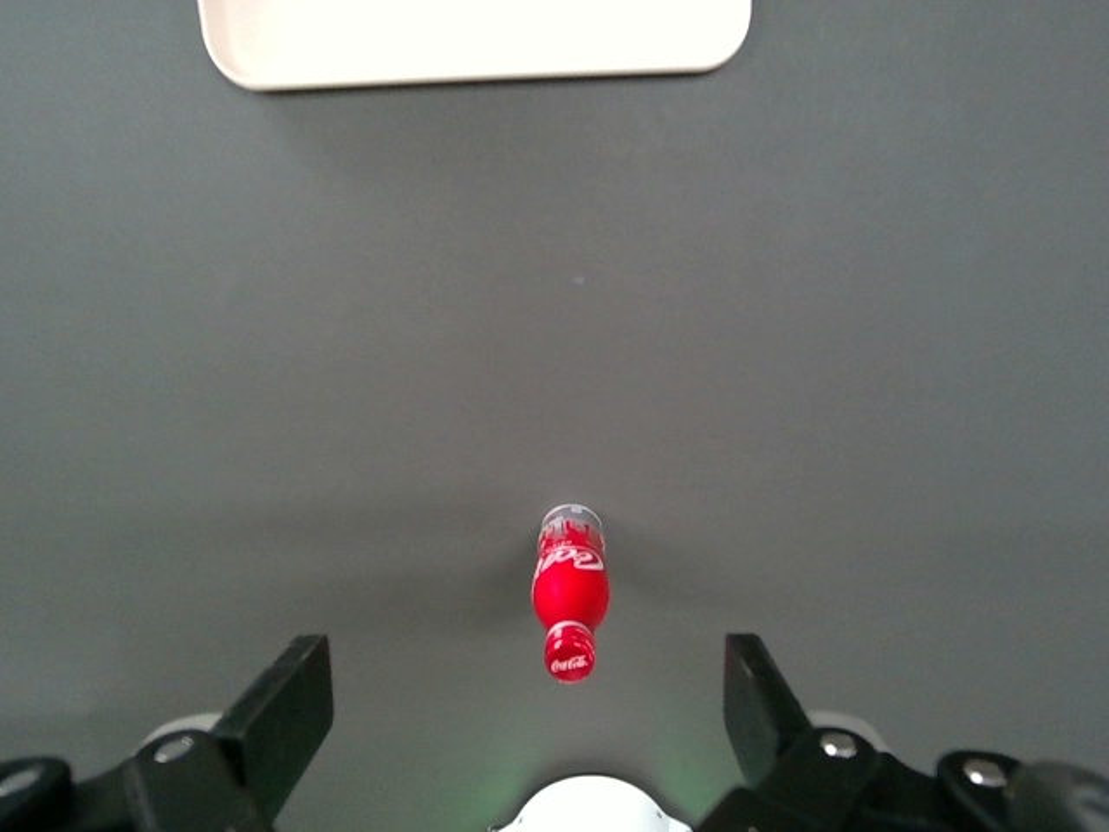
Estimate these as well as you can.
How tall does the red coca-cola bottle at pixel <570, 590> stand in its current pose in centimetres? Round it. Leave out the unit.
18
